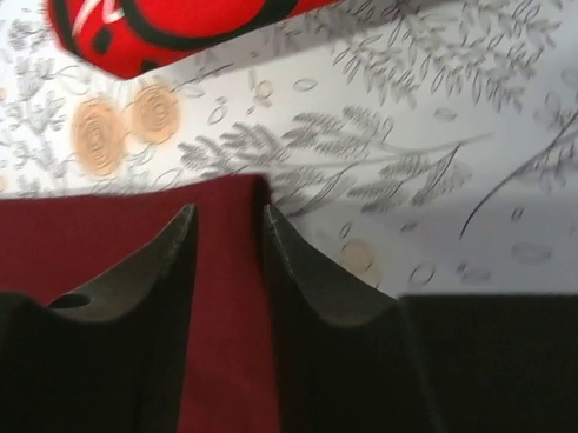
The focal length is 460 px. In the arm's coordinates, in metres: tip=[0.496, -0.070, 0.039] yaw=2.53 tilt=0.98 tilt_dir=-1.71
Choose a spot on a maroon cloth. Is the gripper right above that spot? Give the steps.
Maroon cloth: pixel (38, 247)
Going straight down, the gripper lands at: (273, 204)
Error right in the picture ~ -0.151 m
Error up in the picture ~ -0.037 m
Picture right, in the arm's axes = (cos(yaw), sin(yaw)) = (cos(2.53), sin(2.53)) = (-0.819, 0.574)
Picture up, in the arm's axes = (-sin(yaw), cos(yaw)) = (-0.574, -0.819)
Move = error right * picture right + error up * picture up = -0.151 * (-0.819, 0.574) + (-0.037) * (-0.574, -0.819) = (0.145, -0.056) m
New position = tip + move = (0.496, -0.070) + (0.145, -0.056) = (0.641, -0.126) m
Distance to move = sqrt(0.145**2 + (-0.056)**2) = 0.155 m
Lined up (within 0.02 m)? 0.155 >= 0.02, so no
